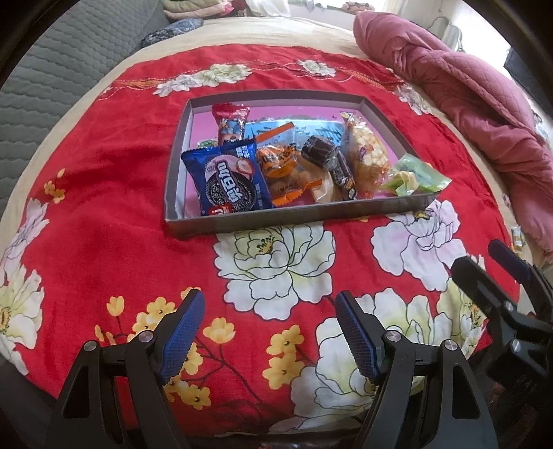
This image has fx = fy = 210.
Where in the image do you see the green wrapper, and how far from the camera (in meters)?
[416, 174], 0.216 m

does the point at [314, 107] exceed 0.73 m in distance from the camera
Nope

